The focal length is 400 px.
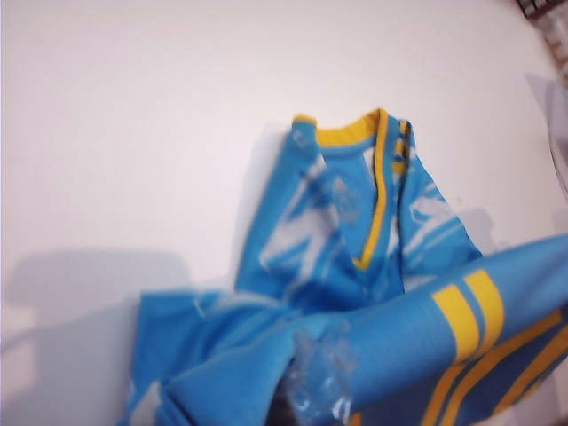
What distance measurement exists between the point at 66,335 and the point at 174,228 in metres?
0.080

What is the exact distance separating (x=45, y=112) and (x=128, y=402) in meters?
0.164

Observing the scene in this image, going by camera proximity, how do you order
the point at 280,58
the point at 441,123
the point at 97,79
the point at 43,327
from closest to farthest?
the point at 43,327 < the point at 97,79 < the point at 280,58 < the point at 441,123

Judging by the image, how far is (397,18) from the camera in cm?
47.3

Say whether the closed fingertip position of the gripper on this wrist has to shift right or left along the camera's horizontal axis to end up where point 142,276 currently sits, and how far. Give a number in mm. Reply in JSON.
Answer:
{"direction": "left", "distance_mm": 75}

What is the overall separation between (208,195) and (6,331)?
0.425ft

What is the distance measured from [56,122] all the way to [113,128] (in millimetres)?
30

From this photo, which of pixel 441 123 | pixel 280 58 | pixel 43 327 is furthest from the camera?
pixel 441 123

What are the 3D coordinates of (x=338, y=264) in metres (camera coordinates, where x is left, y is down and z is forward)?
(-0.034, 0.037, 0.293)

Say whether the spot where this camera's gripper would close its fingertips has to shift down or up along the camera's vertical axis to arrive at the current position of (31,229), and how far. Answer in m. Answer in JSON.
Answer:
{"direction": "up", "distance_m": 0.030}

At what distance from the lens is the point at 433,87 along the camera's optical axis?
0.471m

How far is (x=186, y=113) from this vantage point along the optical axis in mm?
277

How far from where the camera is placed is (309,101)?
348 mm

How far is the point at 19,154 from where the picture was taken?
0.215 meters

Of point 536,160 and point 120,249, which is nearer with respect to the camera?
point 120,249

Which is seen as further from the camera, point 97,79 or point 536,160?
point 536,160

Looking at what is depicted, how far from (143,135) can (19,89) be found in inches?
2.68

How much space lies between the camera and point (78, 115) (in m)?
0.237

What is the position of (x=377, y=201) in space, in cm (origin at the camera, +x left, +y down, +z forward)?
(-7.4, -1.1, 34.7)

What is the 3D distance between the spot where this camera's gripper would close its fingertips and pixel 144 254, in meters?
0.159

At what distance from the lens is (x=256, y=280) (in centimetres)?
26.4

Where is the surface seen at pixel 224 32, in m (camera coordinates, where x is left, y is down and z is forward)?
(0.053, -0.143, 0.318)

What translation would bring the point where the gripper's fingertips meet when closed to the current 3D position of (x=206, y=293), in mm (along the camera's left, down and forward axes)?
(42, 9, 146)

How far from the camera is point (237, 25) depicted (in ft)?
1.074

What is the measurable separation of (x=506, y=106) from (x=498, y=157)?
4.08 inches

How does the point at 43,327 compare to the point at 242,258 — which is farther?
the point at 242,258

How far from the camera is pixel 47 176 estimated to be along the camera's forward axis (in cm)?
21.9
